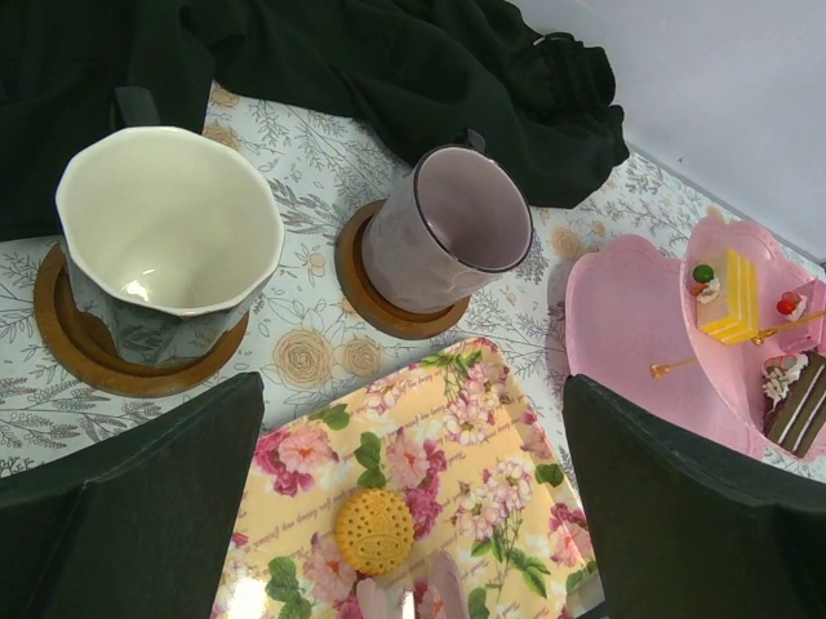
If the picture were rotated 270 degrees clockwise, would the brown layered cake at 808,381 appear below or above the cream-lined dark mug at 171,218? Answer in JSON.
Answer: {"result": "above"}
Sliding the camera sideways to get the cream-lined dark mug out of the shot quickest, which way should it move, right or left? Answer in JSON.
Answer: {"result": "right"}
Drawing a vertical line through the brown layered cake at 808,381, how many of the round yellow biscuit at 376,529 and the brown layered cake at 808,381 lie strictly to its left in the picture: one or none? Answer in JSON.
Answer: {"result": "one"}
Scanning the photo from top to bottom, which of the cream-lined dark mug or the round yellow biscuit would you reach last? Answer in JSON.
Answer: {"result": "the round yellow biscuit"}
